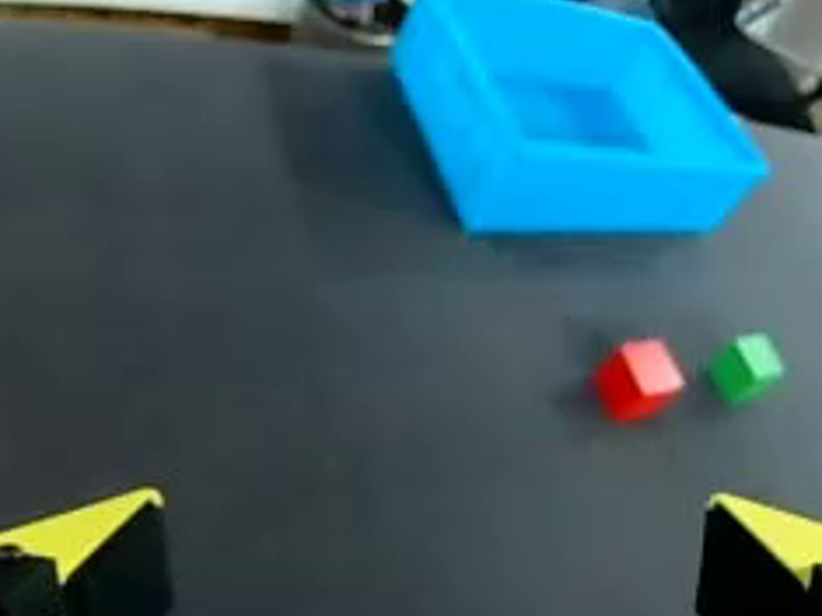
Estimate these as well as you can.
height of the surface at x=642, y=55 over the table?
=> 0.05 metres
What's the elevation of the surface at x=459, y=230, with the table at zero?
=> 0.00 metres
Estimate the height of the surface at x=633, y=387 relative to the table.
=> 0.02 metres
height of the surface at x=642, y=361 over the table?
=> 0.03 metres
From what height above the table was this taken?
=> 0.27 metres
